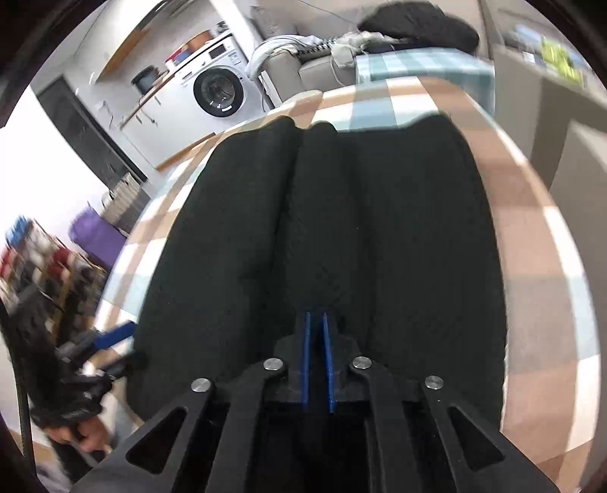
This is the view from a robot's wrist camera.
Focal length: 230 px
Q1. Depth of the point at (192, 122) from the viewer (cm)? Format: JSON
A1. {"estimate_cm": 178.5}

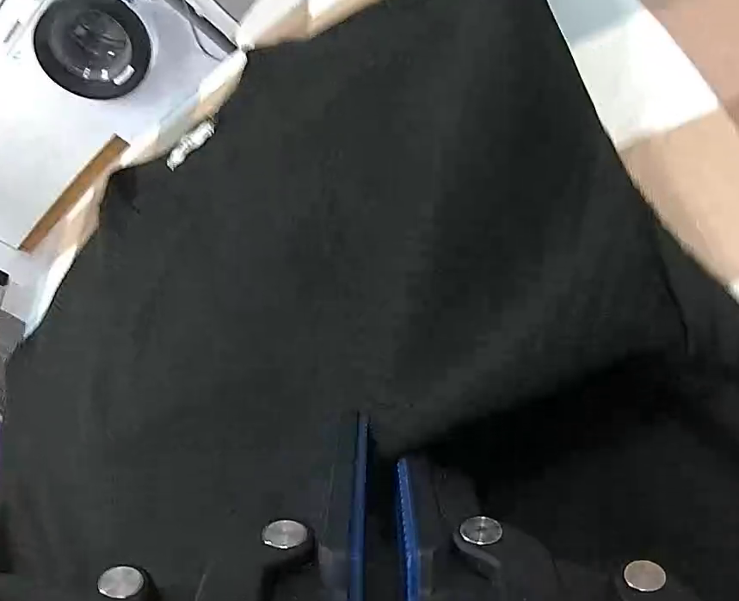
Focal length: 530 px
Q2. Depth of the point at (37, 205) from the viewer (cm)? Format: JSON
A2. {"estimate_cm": 229.5}

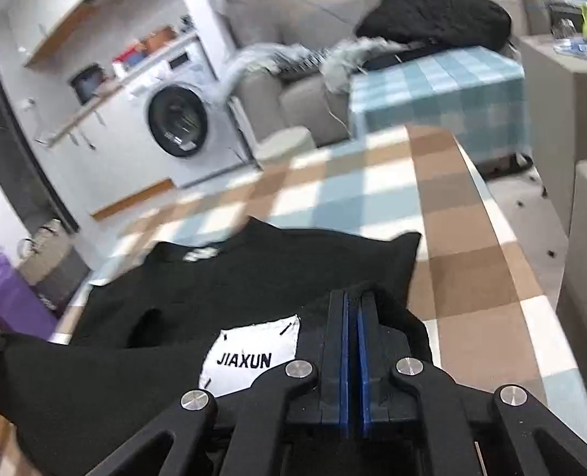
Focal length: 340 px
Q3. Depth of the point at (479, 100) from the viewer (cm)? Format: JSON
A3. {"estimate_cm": 85.9}

